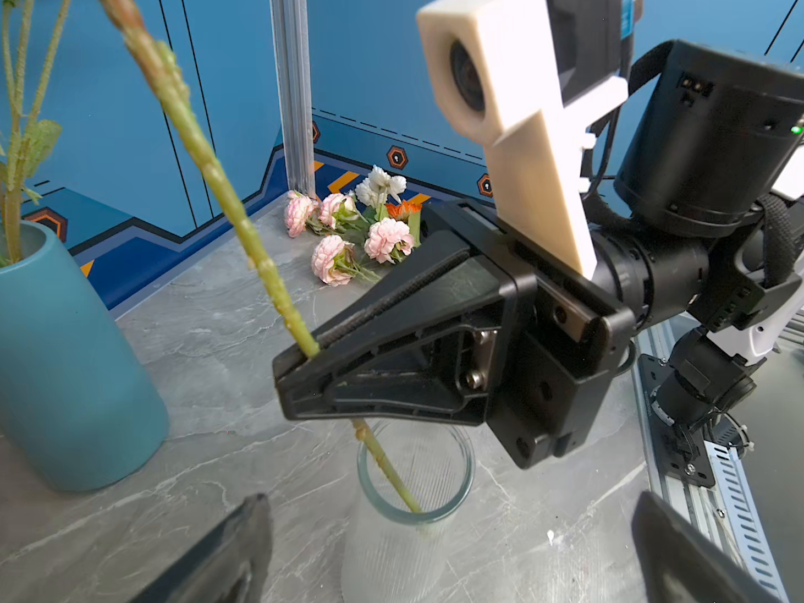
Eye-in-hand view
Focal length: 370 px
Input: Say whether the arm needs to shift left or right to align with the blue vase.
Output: Left
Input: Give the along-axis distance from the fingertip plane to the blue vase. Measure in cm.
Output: 15.6 cm
